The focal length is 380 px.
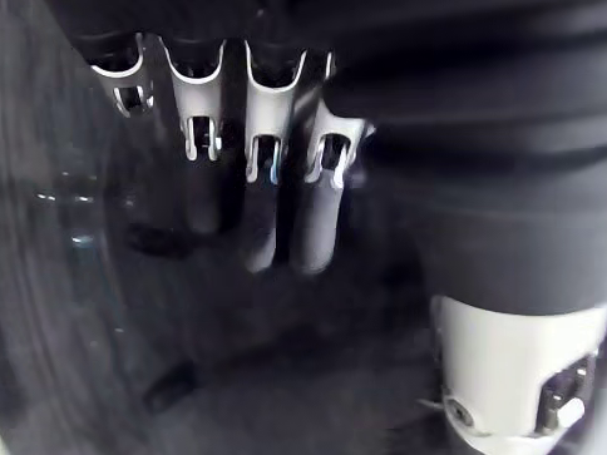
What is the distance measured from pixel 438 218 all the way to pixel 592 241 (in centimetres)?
2.3

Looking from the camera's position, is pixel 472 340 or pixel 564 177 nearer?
pixel 564 177

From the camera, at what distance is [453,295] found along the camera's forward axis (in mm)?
78

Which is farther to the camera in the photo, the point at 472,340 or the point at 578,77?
the point at 472,340

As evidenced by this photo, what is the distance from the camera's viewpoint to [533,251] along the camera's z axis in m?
0.065

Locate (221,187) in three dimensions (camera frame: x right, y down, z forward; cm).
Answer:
(-3.0, -1.4, 13.4)

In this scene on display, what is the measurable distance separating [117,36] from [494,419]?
0.407 ft

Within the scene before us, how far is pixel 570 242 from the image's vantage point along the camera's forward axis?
6.3 cm

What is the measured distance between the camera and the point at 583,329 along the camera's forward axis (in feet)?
0.248

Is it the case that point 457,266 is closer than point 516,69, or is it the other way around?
point 516,69

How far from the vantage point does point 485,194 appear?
0.064 m

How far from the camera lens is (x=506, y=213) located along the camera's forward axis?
0.063 m

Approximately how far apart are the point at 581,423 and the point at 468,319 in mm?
105

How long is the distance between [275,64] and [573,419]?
0.111 metres

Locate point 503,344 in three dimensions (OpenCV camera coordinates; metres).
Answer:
(0.039, 0.023, 0.077)

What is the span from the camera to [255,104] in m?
0.117

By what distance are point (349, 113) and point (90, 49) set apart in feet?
0.224

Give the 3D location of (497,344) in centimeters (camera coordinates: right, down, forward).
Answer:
(3.8, 2.3, 7.8)

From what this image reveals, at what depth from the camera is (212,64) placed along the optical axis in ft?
0.365

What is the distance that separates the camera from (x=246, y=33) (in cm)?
7.5

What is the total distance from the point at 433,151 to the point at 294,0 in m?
0.034
